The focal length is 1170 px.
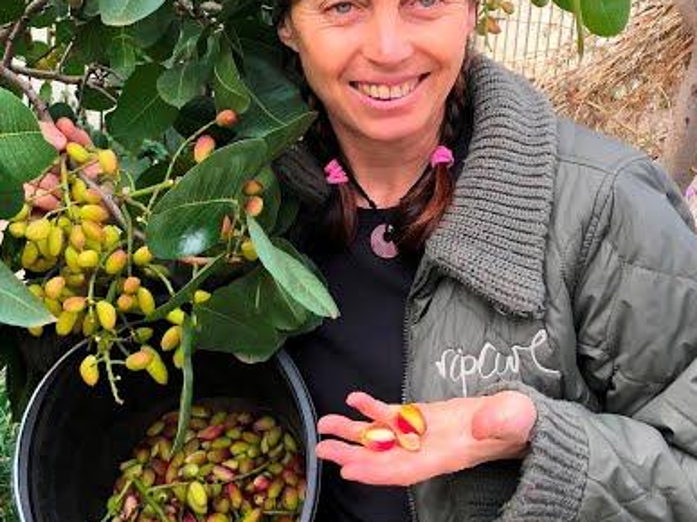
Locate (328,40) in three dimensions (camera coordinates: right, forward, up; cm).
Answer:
(-2, 120, 23)

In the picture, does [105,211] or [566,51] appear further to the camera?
[566,51]

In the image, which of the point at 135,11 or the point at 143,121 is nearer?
the point at 135,11

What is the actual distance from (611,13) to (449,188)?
267 millimetres

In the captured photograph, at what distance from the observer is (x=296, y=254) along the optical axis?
117 centimetres

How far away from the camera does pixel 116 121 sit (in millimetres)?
1183

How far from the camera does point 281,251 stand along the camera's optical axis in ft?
3.60

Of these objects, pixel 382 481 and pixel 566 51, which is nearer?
pixel 382 481

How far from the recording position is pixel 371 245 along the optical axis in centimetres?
136

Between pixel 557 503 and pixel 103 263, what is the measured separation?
489 mm

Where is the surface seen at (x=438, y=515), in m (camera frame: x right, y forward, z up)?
(0.09, 1.26, -0.27)

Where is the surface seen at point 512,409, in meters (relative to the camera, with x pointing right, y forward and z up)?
(0.15, 1.12, -0.14)

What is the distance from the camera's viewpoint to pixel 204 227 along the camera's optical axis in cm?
103

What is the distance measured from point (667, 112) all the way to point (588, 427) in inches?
92.8

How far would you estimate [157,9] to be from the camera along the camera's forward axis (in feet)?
3.47

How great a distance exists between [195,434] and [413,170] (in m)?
0.41

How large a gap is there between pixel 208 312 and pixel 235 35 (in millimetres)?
289

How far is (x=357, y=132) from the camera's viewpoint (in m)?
1.34

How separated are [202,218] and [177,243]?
0.10ft

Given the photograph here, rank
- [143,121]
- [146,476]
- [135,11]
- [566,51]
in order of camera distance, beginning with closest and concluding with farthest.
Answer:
[135,11], [143,121], [146,476], [566,51]

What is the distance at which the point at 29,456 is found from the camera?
1278mm

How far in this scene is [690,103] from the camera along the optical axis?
8.03 ft

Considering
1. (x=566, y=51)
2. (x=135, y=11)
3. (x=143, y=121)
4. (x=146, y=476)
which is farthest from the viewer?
(x=566, y=51)
